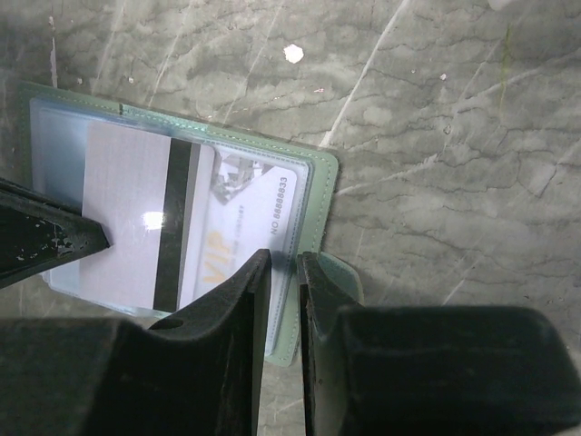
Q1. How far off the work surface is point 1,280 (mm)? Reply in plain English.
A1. It's 56 mm up.

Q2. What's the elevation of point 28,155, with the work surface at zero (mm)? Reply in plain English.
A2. It's 0 mm up.

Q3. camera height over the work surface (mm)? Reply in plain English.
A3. It's 141 mm up.

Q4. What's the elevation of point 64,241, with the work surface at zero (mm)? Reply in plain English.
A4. It's 33 mm up.

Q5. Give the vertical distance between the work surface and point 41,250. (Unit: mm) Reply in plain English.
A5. It's 43 mm up.

